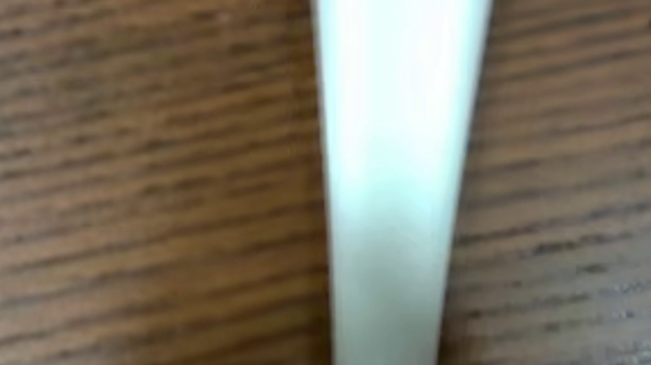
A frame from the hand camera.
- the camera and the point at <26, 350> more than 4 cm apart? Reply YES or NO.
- YES
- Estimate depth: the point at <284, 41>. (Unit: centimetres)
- ~8.2 cm
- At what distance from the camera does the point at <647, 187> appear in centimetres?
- ~9.0 cm
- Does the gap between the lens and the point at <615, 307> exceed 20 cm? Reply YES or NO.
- NO
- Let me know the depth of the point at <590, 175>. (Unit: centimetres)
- ~8.9 cm
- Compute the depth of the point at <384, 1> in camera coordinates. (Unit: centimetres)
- ~7.6 cm
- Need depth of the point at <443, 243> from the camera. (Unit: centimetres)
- ~8.6 cm
